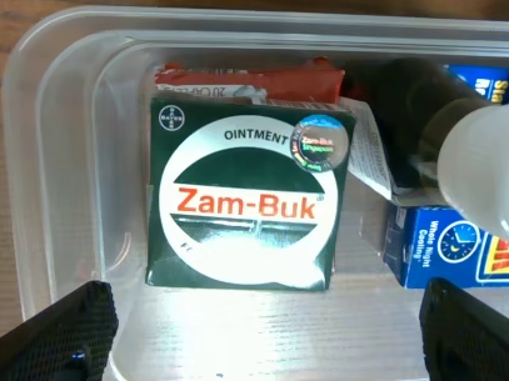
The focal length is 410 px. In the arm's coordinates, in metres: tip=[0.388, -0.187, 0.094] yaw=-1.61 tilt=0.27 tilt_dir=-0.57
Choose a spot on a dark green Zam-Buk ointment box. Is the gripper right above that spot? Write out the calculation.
Dark green Zam-Buk ointment box: at (248, 160)
Where the gripper would land: (240, 237)
Gap right in the image ≈ 0.002 m
Gap up in the image ≈ 0.025 m
Image right, in the arm's axes = (cos(yaw), sin(yaw)) = (cos(-1.61), sin(-1.61)) = (-0.039, -0.999)
Image up, in the arm's axes = (-sin(yaw), cos(yaw)) = (0.999, -0.039)
Move = gap right × image right + gap up × image up = 0.002 × (-0.039, -0.999) + 0.025 × (0.999, -0.039) = (0.025, -0.003) m
Target = tip + move = (0.388, -0.187) + (0.025, -0.003) = (0.413, -0.190) m
Distance to move = √(0.025² + (-0.003)²) = 0.025 m
Lined up (within 0.02 m)? 0.025 ≥ 0.02, so no
